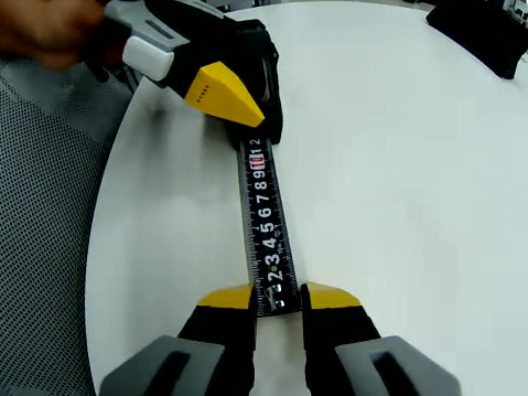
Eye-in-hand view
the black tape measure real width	0.024 metres
